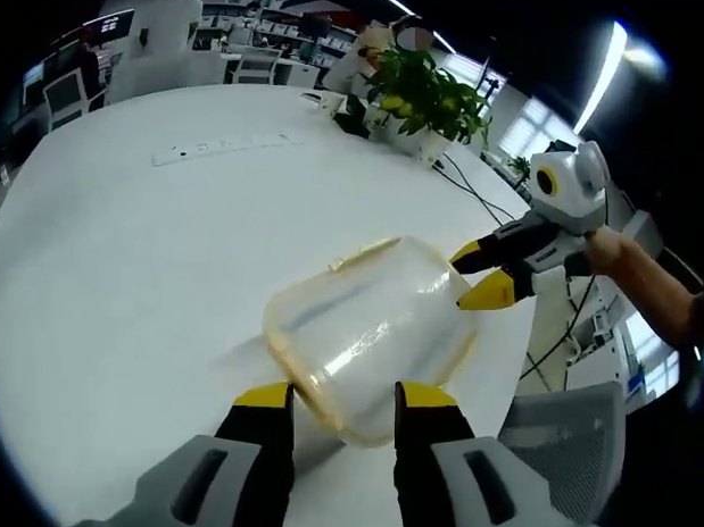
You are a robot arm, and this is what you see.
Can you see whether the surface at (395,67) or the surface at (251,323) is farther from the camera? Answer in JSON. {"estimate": "surface at (395,67)"}
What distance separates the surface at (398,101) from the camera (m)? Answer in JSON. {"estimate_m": 0.492}
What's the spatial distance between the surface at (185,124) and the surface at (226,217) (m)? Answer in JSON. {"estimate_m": 0.330}
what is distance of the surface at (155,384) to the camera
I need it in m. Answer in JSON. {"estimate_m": 0.115}
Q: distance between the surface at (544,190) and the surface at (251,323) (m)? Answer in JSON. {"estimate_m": 0.285}
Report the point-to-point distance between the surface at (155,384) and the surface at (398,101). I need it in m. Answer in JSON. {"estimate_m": 0.671}
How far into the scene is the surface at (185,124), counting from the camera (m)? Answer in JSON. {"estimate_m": 0.348}
